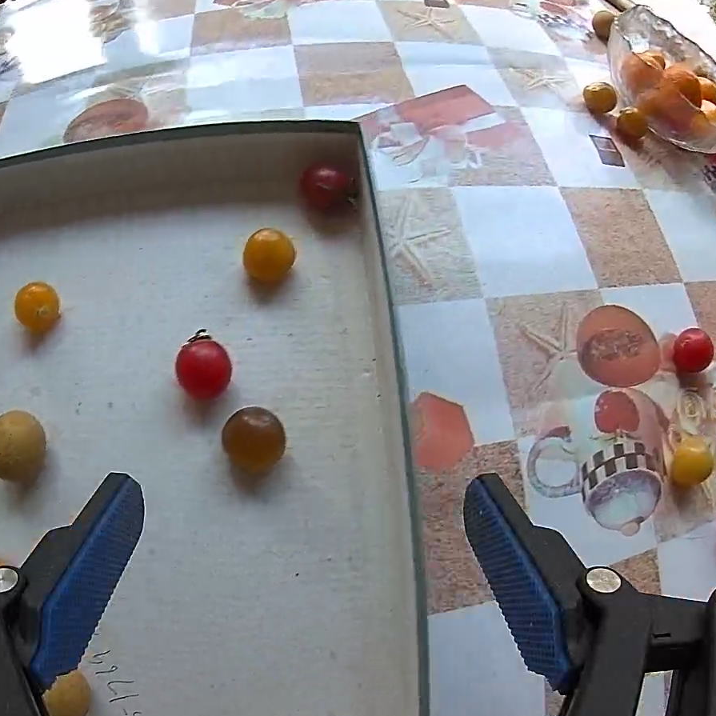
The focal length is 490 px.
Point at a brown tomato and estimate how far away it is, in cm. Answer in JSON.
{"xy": [254, 438], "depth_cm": 16.8}
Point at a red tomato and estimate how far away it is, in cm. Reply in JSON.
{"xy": [204, 366], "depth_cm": 17.8}
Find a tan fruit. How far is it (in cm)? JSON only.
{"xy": [68, 698], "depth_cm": 13.0}
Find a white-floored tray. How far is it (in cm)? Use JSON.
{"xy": [387, 361], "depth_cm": 17.7}
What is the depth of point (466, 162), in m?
0.24
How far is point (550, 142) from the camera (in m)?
0.25
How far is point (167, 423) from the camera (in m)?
0.19
